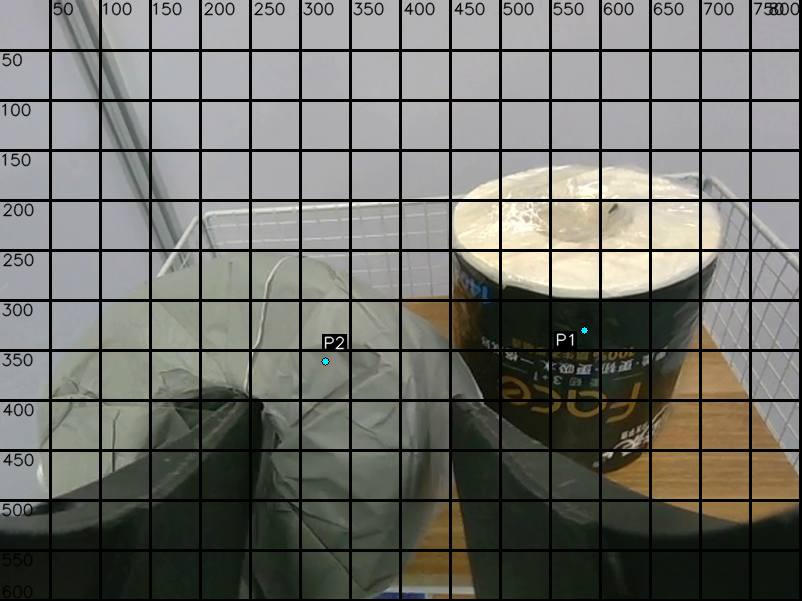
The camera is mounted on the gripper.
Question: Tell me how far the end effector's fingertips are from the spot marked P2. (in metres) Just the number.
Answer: 0.021

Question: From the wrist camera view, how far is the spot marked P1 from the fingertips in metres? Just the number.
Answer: 0.095

